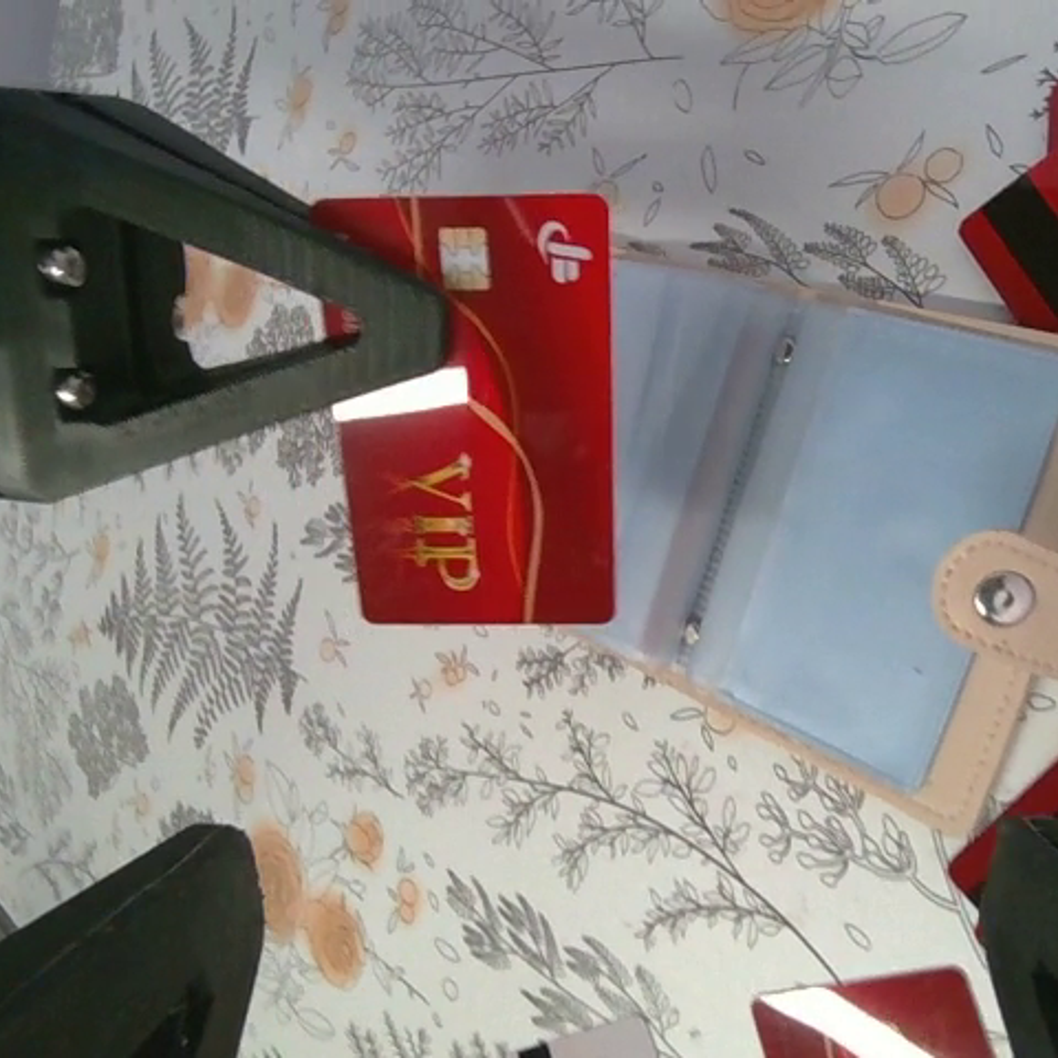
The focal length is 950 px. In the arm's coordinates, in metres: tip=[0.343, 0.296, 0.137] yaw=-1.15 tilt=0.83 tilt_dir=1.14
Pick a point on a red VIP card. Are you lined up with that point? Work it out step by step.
Red VIP card: at (474, 441)
Spot straight below the gripper: (998, 770)
Error right in the image: about -0.071 m
Error up in the image: about 0.065 m
Image right, in the arm's axes = (cos(yaw), sin(yaw)) = (cos(-1.15), sin(-1.15)) = (0.408, -0.913)
Image up, in the arm's axes = (-sin(yaw), cos(yaw)) = (0.913, 0.408)
Move = error right * image right + error up * image up = -0.071 * (0.408, -0.913) + 0.065 * (0.913, 0.408) = (0.030, 0.091) m
New position = tip + move = (0.343, 0.296) + (0.030, 0.091) = (0.373, 0.387) m
Distance to move = sqrt(0.030^2 + 0.091^2) = 0.096 m
Lined up (within 0.02 m)? 0.096 >= 0.02, so no
